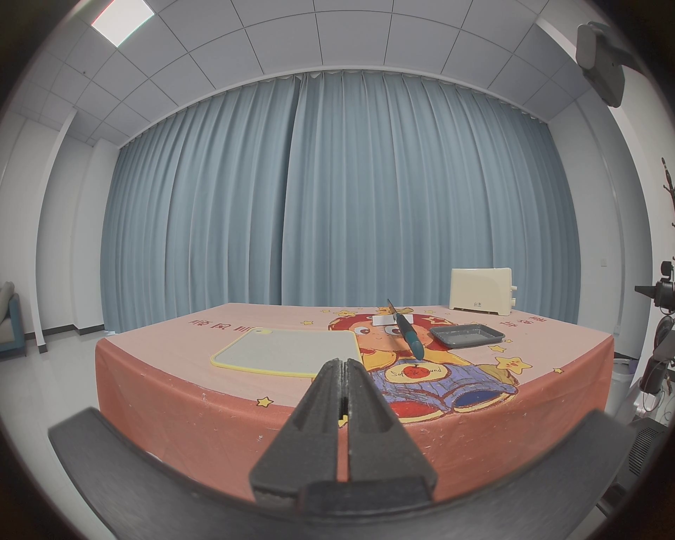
How far away does point (482, 296) sit from the point where this was shot? (in m)

0.53m

Tell me the distance between the camera and point (384, 171). (in m)

1.23m

What depth does the camera see point (372, 252) at? (in m)

1.21m

Between point (257, 108) and point (246, 264), what's the distance? (in m)

1.49m

Distance between point (246, 205) and point (384, 171) please
(in m)

1.06m

If I'm looking through this camera, how far away is point (246, 264)? (in m)

1.23m

How far apart, point to point, are point (372, 252) and point (482, 296)? (in m)

0.75m

